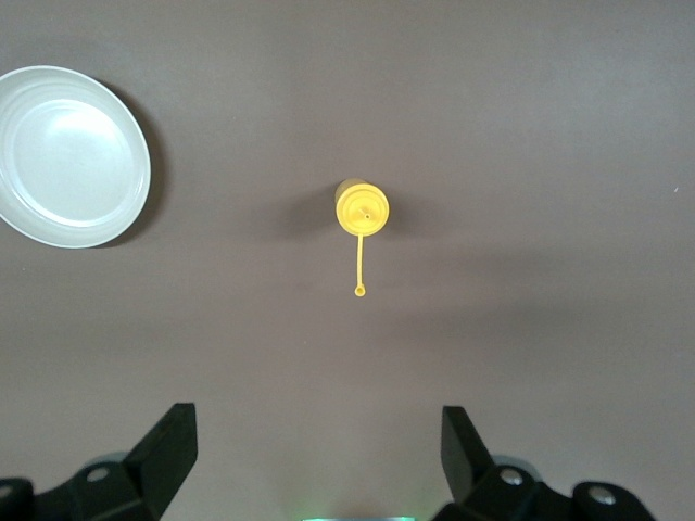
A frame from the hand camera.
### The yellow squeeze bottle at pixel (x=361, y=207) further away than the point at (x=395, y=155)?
no

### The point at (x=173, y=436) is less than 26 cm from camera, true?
yes

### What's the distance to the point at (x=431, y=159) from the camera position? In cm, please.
I'd estimate 50.8 cm.

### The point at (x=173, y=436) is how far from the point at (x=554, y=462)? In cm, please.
The distance is about 66.3 cm.

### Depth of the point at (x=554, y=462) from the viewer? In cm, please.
62.7 cm from the camera.

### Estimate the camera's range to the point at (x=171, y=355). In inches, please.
Roughly 22.0 in.

